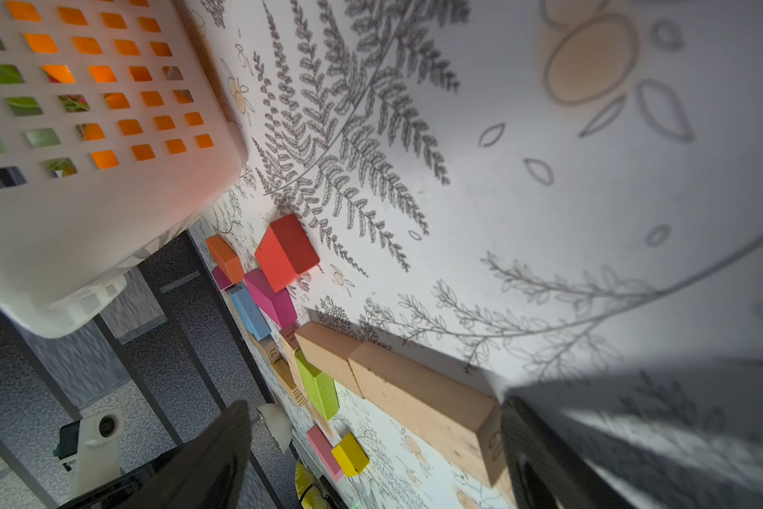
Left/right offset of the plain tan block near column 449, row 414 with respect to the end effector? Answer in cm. Right by 2.6 cm.
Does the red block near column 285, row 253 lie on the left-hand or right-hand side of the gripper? Left.
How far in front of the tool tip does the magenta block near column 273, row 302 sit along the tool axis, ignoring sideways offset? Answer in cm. Approximately 12.4 cm.
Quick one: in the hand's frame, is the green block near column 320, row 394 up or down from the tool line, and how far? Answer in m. Down by 0.117 m.
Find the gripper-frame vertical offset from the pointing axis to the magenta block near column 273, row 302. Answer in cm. Down by 5.1 cm.
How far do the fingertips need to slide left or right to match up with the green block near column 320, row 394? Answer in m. Left by 0.043 m.
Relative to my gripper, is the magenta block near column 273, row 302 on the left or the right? Left.
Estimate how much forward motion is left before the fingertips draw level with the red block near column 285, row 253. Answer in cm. Approximately 7.5 cm.
